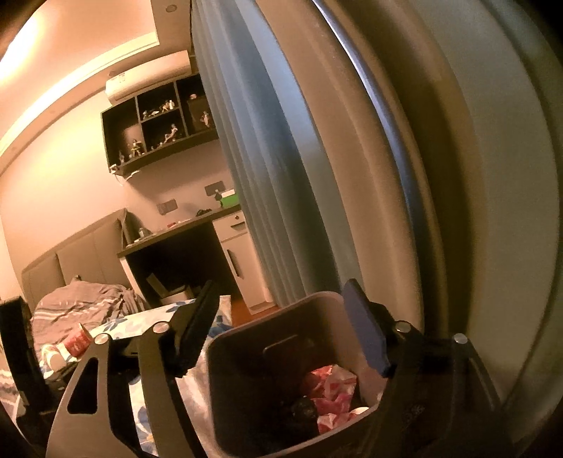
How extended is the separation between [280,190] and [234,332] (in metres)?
0.414

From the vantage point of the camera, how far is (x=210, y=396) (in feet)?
0.637

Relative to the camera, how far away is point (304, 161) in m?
0.521

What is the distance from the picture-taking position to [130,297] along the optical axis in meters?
1.179

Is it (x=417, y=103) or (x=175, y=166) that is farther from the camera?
(x=175, y=166)

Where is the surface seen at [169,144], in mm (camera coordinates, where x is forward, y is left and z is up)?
(1458, 876, 677)

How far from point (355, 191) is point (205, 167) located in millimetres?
1760

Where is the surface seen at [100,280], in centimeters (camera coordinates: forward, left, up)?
(131.6, 149.9, -41.5)

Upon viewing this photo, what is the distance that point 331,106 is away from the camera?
0.998 ft

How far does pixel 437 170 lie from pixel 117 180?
2.183 meters

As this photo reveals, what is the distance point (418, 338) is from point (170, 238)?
1.737 m

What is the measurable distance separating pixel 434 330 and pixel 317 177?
415 mm

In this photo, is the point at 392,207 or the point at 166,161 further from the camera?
the point at 166,161

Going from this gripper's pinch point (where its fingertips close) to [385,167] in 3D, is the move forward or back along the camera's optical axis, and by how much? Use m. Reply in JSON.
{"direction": "forward", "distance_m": 0.096}

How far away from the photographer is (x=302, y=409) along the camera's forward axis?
297 millimetres

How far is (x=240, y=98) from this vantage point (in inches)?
24.54

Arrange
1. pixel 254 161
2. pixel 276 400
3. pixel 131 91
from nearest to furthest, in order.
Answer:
pixel 276 400, pixel 254 161, pixel 131 91

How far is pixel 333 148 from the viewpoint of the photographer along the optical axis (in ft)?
1.164

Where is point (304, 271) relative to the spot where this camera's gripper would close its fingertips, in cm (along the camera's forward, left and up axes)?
(55.3, -7.6, -9.4)

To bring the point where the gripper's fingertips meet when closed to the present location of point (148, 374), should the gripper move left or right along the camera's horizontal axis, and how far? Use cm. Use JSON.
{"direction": "left", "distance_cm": 4.7}

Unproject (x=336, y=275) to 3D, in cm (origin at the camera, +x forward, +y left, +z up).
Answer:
(69.0, -18.2, -14.6)

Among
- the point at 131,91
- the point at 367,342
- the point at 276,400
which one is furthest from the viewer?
the point at 131,91

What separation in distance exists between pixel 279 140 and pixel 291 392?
0.627 metres

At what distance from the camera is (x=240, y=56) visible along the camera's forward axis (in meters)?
0.505

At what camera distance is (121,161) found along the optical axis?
1404mm

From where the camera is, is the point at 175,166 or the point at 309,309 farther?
the point at 175,166

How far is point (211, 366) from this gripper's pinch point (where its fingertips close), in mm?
214
